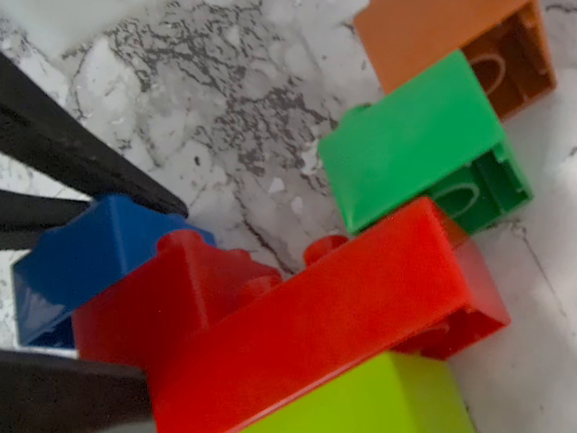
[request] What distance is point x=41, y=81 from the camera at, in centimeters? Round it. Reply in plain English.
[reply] In this image, the depth of point x=41, y=81 is roughly 22 cm.
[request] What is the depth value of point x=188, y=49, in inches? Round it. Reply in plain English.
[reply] The z-distance from the camera to point x=188, y=49 is 7 in.
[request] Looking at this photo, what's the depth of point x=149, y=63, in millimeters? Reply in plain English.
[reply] From the viewpoint of this photo, point x=149, y=63 is 188 mm away.
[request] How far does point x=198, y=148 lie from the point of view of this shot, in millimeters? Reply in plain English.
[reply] From the viewpoint of this photo, point x=198, y=148 is 166 mm away.
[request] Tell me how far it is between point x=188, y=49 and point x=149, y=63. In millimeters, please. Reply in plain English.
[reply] The vector from point x=188, y=49 to point x=149, y=63 has a length of 16 mm.
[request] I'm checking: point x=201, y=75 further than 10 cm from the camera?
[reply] yes
